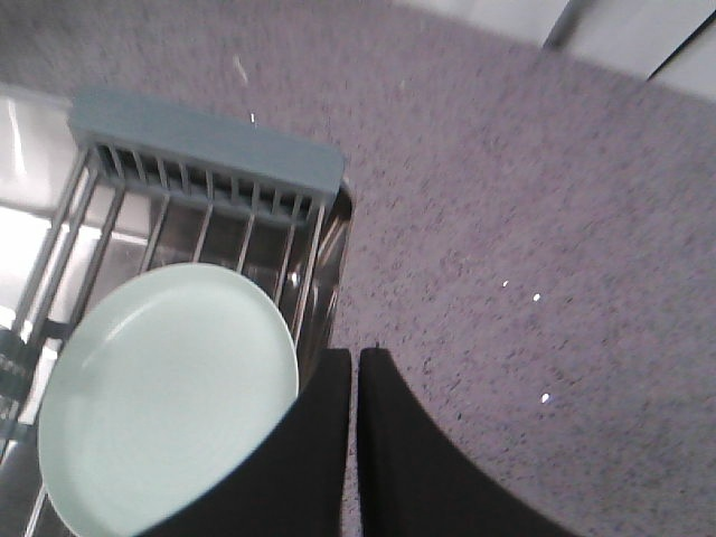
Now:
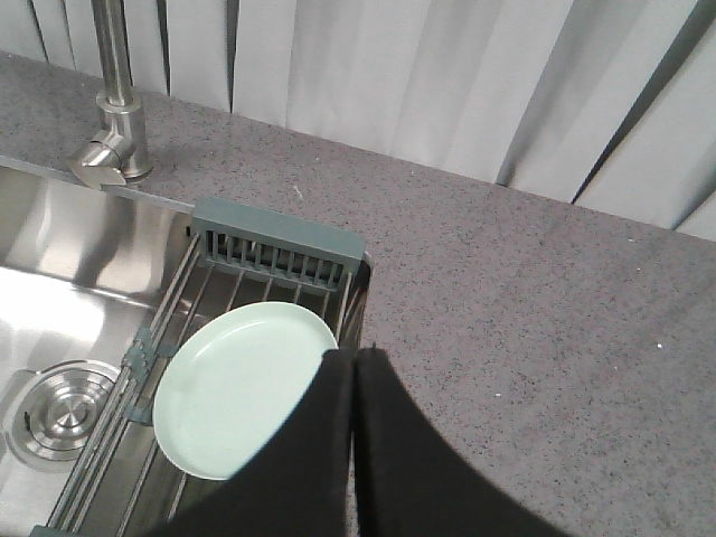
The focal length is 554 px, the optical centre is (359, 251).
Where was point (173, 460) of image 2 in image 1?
[67, 518]
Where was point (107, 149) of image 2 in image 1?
out of view
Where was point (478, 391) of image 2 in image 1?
[497, 399]
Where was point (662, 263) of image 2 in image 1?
out of view
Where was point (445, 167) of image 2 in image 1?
[472, 19]
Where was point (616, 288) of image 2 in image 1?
[697, 220]
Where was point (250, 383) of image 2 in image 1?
[178, 383]
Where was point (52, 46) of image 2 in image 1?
out of view
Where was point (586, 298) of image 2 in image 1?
[655, 238]
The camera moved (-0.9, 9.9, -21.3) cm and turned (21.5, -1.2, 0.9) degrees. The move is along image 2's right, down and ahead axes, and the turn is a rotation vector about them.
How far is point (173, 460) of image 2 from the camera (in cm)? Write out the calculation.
Match in image 1: (67, 518)
Lens distortion: small
Without the rotation = (67, 518) rotated by (-21.5, 1.2, -0.9) degrees = (-3, 850)
Disparity in y = 850 - 460 = 390 px
Pixels from centre = 850 - 251 = 599 px
Depth = (focal length * move down - pixels from centre * move ahead) / disparity = (554 * 9.9 - 599 * (-21.3)) / 390 = (5484.6 - (-12758.7)) / 390 = 18243.3 / 390 = 46.8 cm
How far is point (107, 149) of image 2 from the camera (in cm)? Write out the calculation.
Match in image 1: out of view, so can't triangulate
Estimated depth ~ 55.3 cm
